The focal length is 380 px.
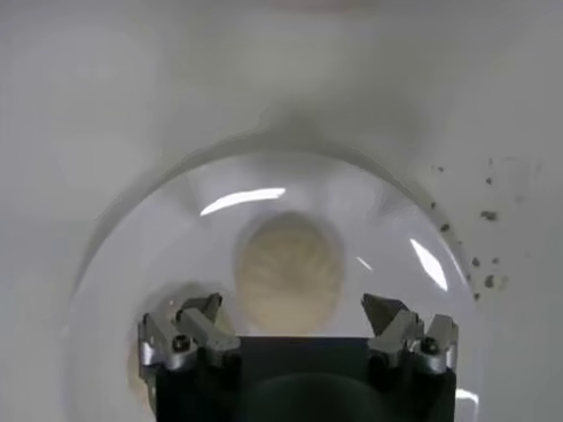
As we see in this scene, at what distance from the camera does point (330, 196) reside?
0.30 m

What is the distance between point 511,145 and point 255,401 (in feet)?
1.03

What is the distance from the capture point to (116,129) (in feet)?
0.98

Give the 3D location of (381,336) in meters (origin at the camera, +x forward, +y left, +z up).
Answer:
(0.163, -0.043, -0.054)

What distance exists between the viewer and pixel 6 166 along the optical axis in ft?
0.96

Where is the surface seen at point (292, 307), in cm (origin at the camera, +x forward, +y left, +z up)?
(30.2, -0.9, -7.8)

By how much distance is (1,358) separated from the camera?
28.7 centimetres

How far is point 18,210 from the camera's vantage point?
0.956 feet

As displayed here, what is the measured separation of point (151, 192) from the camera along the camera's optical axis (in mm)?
301

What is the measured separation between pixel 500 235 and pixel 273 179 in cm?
20.4

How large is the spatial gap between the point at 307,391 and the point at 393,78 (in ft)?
0.89

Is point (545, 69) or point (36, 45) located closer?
point (36, 45)

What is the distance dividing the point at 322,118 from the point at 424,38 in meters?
0.11

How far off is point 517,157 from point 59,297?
40.0cm

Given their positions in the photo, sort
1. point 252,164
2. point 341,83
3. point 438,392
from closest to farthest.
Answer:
point 438,392 → point 252,164 → point 341,83

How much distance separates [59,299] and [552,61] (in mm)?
462

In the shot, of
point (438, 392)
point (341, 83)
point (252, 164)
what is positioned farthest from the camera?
point (341, 83)

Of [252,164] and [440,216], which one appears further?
[440,216]

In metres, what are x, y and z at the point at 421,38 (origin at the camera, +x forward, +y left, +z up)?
(0.323, -0.120, 0.148)

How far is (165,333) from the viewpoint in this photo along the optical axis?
154mm

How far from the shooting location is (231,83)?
1.013ft

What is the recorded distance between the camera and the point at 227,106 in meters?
0.31

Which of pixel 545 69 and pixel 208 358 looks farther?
pixel 545 69
